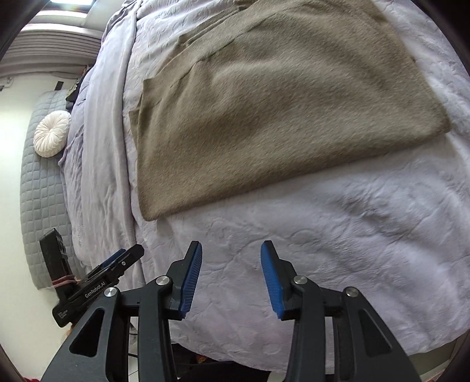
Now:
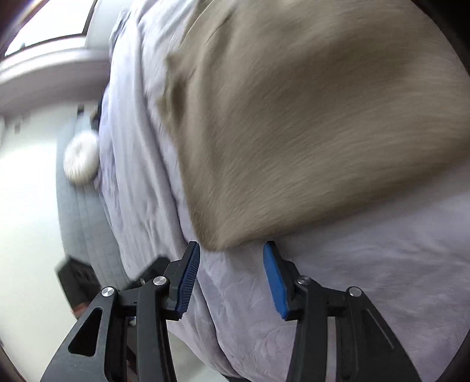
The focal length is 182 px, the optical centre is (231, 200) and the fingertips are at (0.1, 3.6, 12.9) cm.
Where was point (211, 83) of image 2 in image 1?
[166, 117]
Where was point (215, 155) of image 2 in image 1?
[158, 162]
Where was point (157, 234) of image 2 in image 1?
[112, 211]
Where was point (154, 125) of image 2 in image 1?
[125, 125]
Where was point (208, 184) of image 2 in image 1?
[152, 177]
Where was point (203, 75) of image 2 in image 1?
[163, 109]
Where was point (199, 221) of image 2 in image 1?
[143, 199]
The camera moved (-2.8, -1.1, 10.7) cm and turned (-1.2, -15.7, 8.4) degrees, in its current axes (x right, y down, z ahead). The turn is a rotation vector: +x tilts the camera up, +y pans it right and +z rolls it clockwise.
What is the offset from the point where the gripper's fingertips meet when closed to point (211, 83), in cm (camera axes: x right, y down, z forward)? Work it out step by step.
In image 1: (166, 117)
Lens distortion: too large to triangulate
Depth by eye ≈ 13.6 cm
Right of the camera ≈ -1.7 cm
Down from the camera ≈ -10.3 cm
From the fingertips = (right, down, depth) - fingertips = (-1.7, -10.3, 13.6) - (0.1, 3.6, 12.9) = (-1.8, -13.9, 0.7) cm
Between the fingers? no
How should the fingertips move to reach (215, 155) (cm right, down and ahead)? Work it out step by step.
In image 1: (158, 162)
Lens distortion: too large to triangulate
Depth by eye ≈ 14.9 cm
Right of the camera = (x - centre x) × depth / focal length = (215 - 231) × 14.9 / 182 = -1.3 cm
Down from the camera = (y - centre y) × depth / focal length = (155 - 200) × 14.9 / 182 = -3.7 cm
From the fingertips = (right, down, depth) - fingertips = (-1.3, -3.7, 14.9) - (0.1, 3.6, 12.9) = (-1.4, -7.3, 2.0) cm
Between the fingers? no
